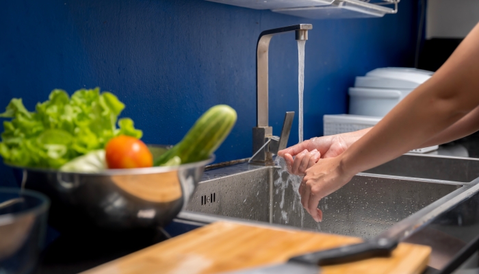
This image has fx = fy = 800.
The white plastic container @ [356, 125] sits 1.992 m from the camera.
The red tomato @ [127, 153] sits 1.012 m from the camera.
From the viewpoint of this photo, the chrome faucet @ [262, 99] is 1.673 m away.
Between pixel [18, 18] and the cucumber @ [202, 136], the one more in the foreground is the cucumber @ [202, 136].
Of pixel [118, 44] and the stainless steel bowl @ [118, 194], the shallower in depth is the stainless steel bowl @ [118, 194].
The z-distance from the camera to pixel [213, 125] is 1.059 m.
